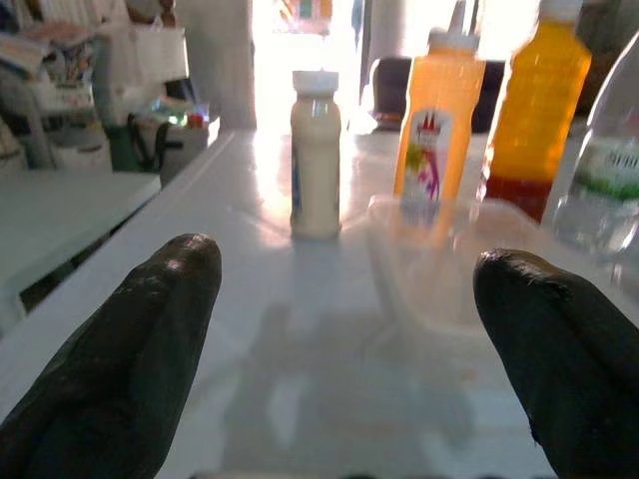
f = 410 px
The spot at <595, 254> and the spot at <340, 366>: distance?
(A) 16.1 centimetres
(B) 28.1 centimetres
B
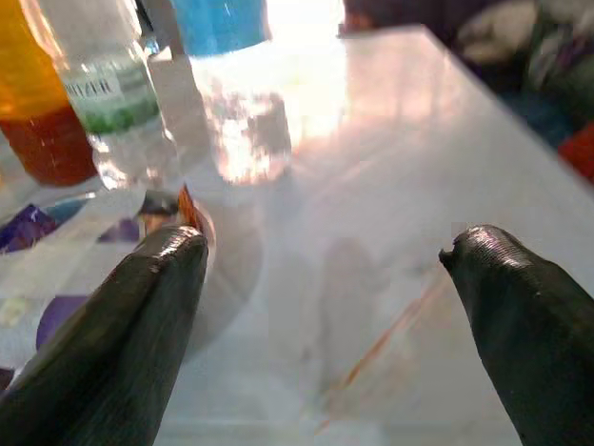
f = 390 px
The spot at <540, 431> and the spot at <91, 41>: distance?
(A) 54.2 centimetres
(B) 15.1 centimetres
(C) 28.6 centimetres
C
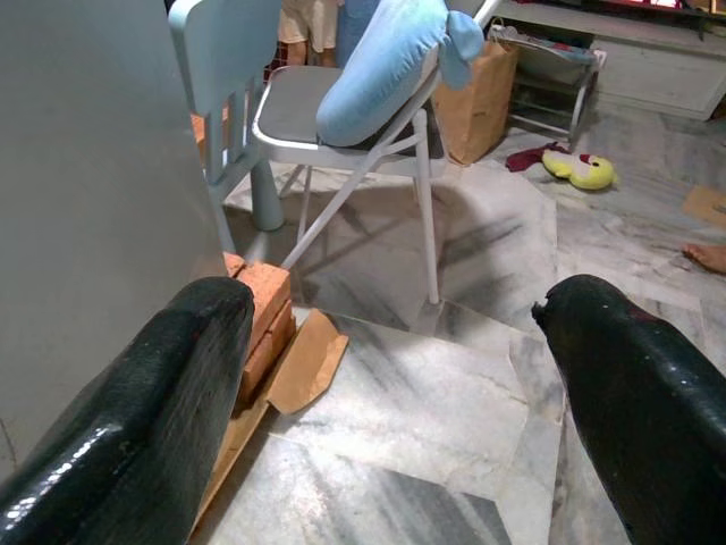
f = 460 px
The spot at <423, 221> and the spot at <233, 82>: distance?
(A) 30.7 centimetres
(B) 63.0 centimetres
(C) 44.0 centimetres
C
